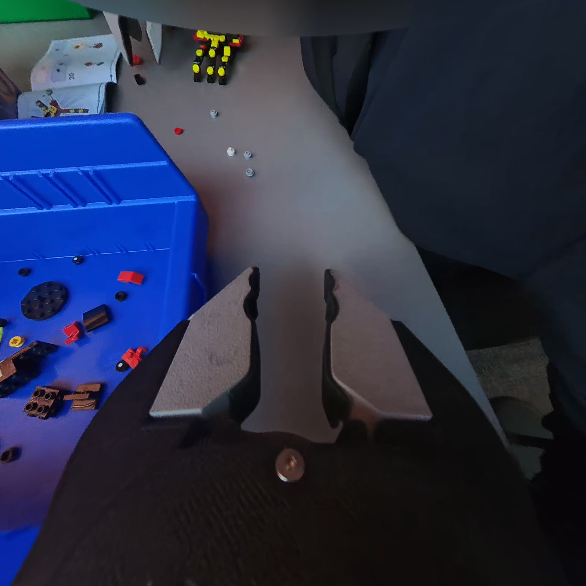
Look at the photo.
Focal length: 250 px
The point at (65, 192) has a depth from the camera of 0.159m.
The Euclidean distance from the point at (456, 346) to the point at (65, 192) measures 0.286m.
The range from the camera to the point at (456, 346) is 0.179m.
